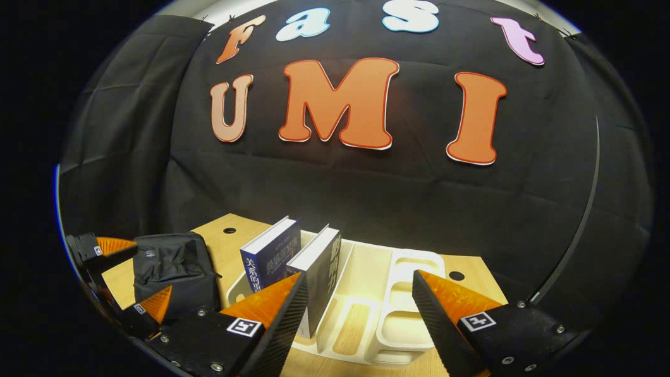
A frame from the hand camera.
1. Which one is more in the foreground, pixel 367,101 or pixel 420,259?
Pixel 420,259.
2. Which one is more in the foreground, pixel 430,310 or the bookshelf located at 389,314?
Pixel 430,310.
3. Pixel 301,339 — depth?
About 28.3 cm.
